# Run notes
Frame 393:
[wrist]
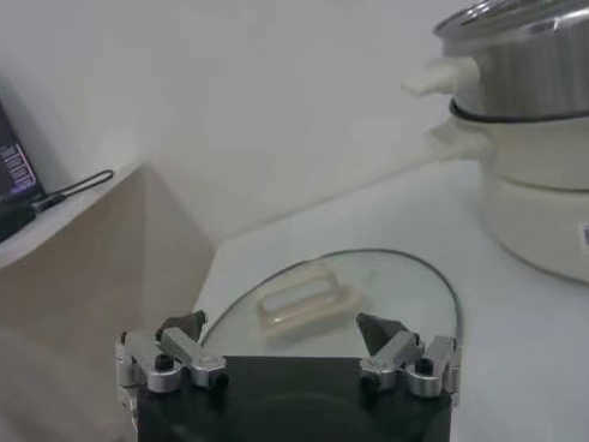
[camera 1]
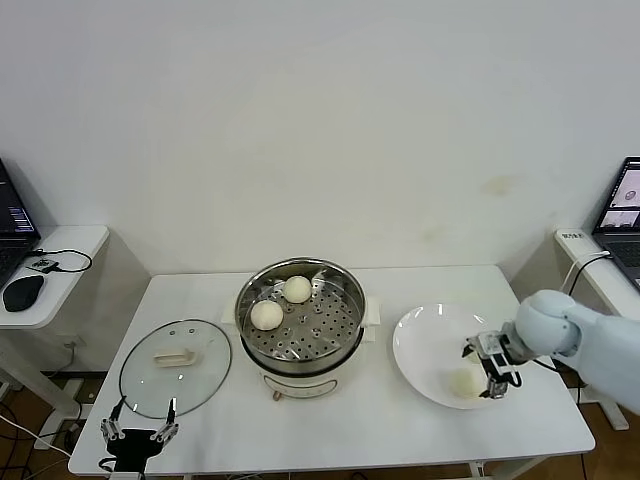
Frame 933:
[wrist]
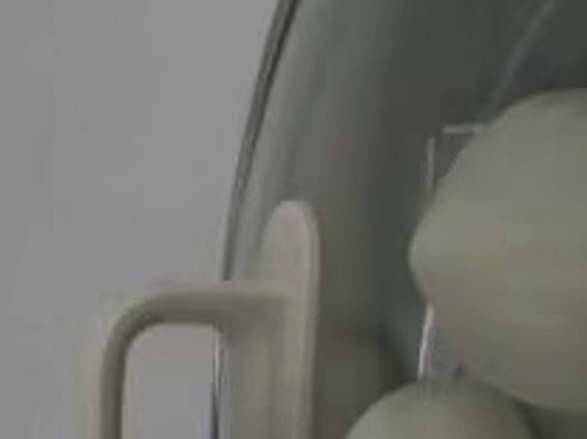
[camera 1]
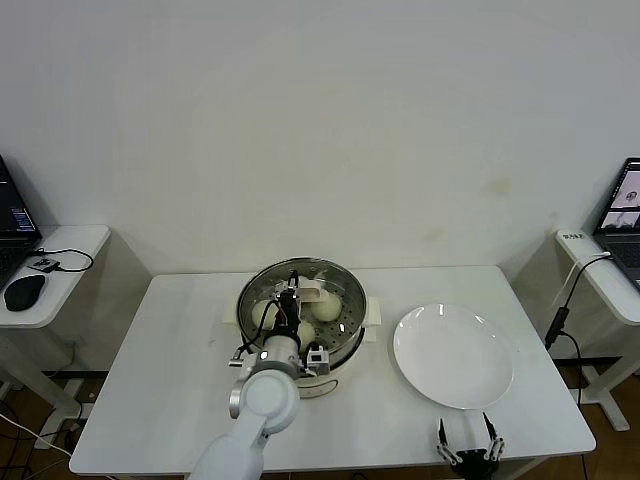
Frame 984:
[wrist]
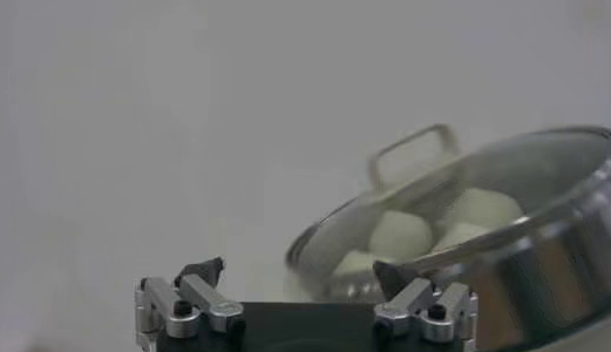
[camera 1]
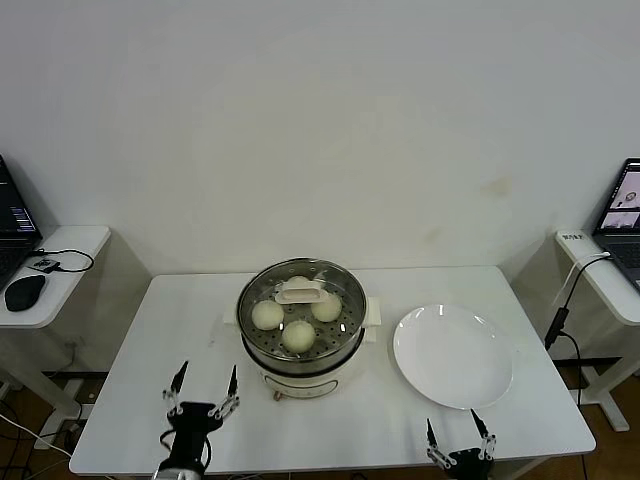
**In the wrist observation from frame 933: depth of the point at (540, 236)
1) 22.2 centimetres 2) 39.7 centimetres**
1) 22.2 centimetres

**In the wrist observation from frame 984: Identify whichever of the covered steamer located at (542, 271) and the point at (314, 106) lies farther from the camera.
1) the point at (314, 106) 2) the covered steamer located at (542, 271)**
1) the point at (314, 106)

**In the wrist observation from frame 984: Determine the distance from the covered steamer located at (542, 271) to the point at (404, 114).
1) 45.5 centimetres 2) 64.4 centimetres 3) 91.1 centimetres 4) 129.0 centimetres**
1) 45.5 centimetres

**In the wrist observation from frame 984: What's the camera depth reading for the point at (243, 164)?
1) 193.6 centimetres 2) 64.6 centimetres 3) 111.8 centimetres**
2) 64.6 centimetres

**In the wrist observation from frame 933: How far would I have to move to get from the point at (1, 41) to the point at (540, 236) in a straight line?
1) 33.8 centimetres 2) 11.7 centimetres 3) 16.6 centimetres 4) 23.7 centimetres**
1) 33.8 centimetres

